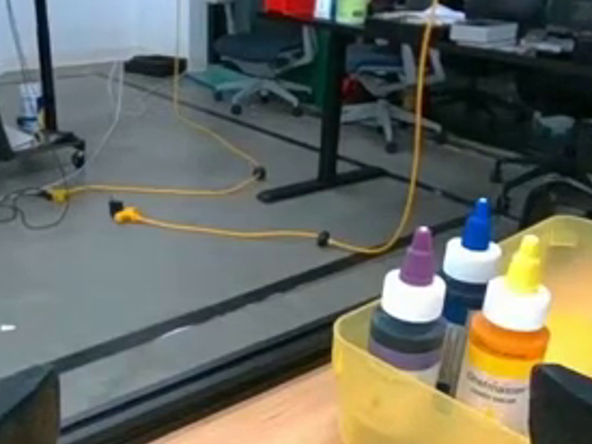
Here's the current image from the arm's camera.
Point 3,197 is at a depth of 289 cm.
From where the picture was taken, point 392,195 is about 311 cm away.
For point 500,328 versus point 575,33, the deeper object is point 575,33.
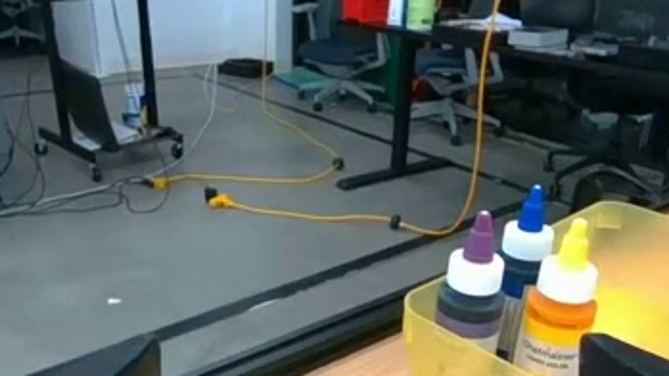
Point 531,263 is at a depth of 35 cm.
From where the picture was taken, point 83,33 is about 344 cm away.
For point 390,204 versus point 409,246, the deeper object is point 390,204.
